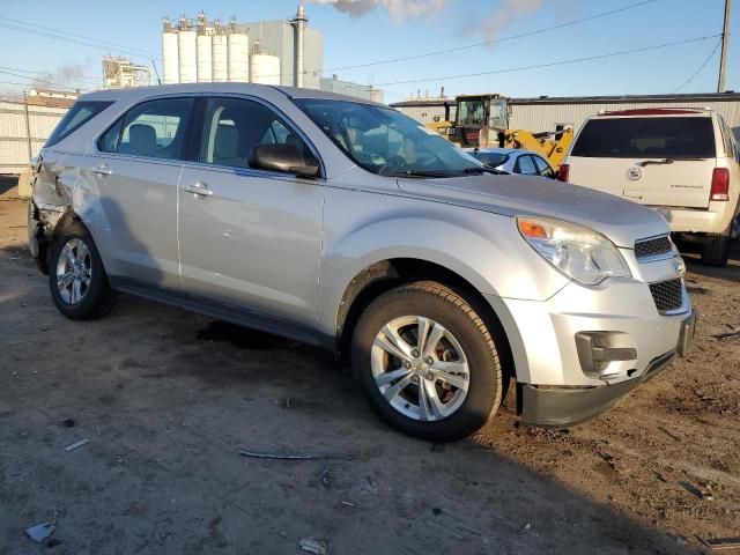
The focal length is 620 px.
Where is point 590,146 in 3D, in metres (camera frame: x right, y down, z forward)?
(2.92, -1.74, 8.21)

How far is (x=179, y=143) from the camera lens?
432 centimetres

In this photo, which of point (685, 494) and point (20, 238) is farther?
point (20, 238)

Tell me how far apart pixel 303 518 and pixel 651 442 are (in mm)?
2013

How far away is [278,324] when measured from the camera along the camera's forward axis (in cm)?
381

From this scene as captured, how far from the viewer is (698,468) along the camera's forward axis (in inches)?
124

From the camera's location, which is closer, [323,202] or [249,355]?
[323,202]

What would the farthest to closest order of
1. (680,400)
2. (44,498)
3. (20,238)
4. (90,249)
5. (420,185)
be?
(20,238) → (90,249) → (680,400) → (420,185) → (44,498)

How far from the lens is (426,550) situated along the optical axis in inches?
96.1

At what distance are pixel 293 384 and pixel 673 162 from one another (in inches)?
232

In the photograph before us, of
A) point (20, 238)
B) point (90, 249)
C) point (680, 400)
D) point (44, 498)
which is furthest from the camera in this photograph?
point (20, 238)

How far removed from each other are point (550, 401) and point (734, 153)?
7.23 meters

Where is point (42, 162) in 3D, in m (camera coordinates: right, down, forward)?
(-2.76, -0.97, 5.22)

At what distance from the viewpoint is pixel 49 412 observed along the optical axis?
3.53 m

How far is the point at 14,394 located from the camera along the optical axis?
375 cm

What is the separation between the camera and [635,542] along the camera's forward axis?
254 cm

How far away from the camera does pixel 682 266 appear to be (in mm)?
3588

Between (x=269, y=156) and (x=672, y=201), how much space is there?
6.05 metres

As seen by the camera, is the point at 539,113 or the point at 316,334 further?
the point at 539,113

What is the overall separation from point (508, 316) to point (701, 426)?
165cm

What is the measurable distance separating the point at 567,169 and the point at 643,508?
6.13 metres

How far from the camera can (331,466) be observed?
3047 mm

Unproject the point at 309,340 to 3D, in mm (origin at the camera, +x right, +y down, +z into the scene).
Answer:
(-363, 377, 3709)
